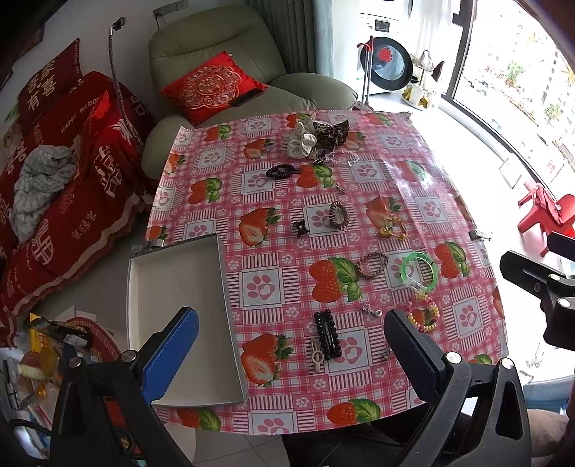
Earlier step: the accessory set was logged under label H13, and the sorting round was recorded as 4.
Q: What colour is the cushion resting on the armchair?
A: The cushion on the armchair is red.
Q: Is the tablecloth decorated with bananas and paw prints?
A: No, the fruit printed alongside the paw prints is strawberries.
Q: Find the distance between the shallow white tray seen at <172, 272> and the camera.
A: ~388 millimetres
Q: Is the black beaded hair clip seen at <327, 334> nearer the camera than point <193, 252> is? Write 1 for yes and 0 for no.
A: 1
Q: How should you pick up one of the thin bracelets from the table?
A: Gently pinch its rim
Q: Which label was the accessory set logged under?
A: Label H13
